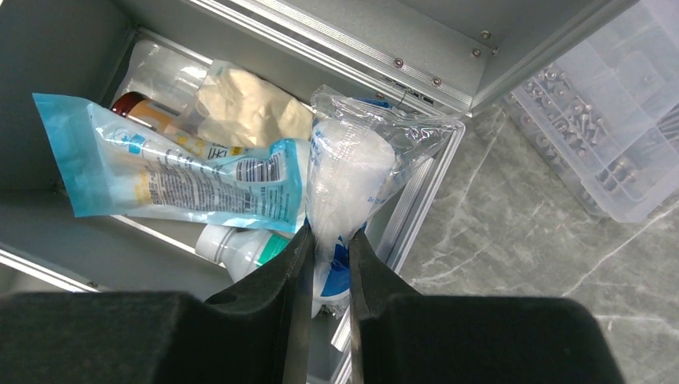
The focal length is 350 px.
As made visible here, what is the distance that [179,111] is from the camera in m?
0.258

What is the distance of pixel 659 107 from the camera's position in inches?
10.60

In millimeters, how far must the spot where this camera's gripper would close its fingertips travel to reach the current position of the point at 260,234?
120

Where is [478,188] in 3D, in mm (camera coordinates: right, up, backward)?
(115, 2, -300)

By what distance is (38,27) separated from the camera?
20.0cm

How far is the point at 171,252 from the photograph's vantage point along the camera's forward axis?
26.4 centimetres

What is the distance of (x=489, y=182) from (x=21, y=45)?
335mm

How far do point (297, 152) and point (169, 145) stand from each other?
74 millimetres

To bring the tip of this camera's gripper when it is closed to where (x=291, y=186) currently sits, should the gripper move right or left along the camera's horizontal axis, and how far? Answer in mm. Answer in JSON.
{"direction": "left", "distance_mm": 29}

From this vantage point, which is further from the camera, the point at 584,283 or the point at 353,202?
the point at 584,283

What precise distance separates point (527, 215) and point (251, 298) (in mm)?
292

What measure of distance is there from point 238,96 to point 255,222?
3.68 inches

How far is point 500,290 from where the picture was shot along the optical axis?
302mm

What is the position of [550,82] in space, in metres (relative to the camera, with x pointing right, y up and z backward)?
(0.164, 0.087, -0.276)

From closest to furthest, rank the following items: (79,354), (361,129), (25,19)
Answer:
(79,354) < (361,129) < (25,19)

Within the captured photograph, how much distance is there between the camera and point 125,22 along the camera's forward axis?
0.265m

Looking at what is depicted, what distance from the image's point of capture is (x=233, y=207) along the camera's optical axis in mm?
244

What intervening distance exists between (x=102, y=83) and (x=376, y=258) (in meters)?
0.279

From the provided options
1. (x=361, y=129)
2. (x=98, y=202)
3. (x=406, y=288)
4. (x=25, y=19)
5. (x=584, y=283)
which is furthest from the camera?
(x=584, y=283)

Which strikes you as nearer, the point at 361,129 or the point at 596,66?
the point at 361,129

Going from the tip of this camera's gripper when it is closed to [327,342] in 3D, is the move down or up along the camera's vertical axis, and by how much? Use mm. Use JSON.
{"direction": "down", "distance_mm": 70}

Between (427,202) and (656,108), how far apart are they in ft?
0.765

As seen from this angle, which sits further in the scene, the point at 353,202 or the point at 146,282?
the point at 146,282

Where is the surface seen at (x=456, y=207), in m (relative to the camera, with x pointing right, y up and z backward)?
(0.096, -0.015, -0.299)

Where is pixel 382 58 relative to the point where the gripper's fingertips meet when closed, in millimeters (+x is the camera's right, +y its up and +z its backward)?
(24, 85, -23)

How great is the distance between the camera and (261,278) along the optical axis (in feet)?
0.285

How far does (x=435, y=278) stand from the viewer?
0.298 metres
